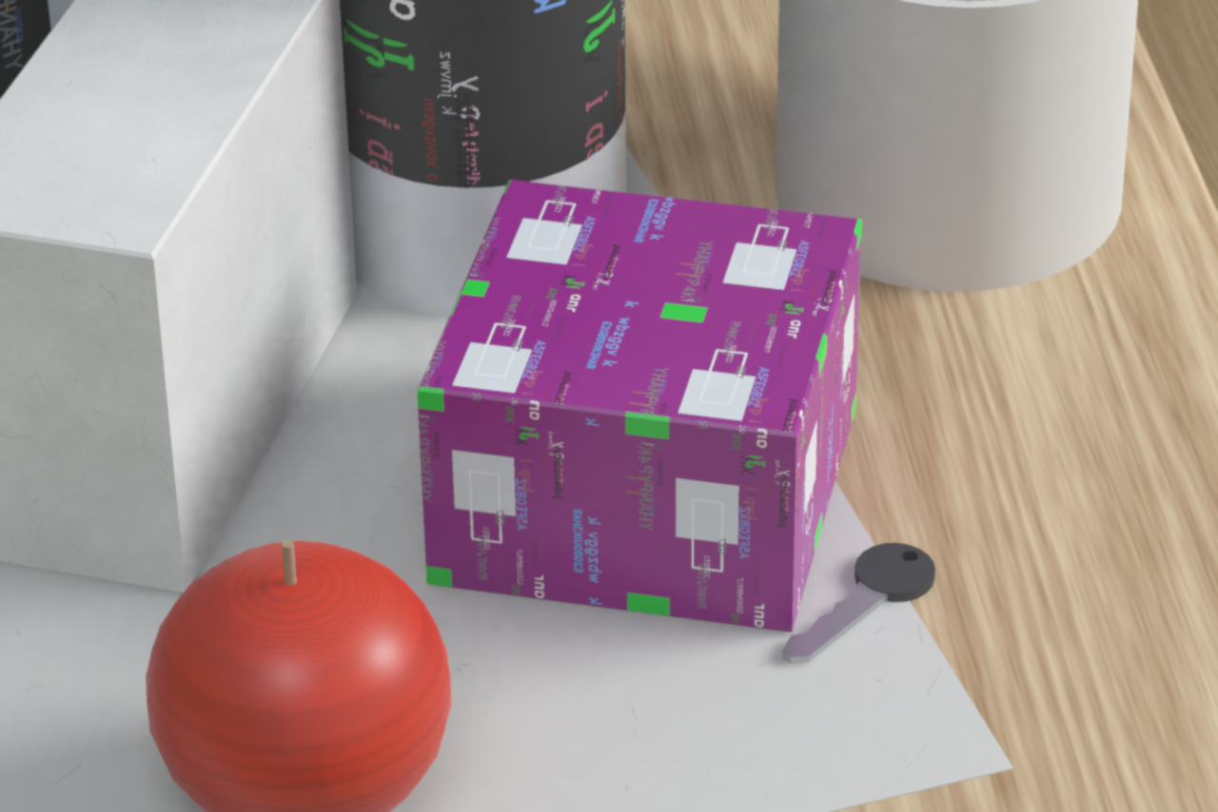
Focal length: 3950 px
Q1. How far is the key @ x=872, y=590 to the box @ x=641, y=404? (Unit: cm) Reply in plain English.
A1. 7.6 cm or so.

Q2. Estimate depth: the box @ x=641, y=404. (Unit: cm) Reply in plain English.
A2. It's roughly 88.0 cm from the lens.

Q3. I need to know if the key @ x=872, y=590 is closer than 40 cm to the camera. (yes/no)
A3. No

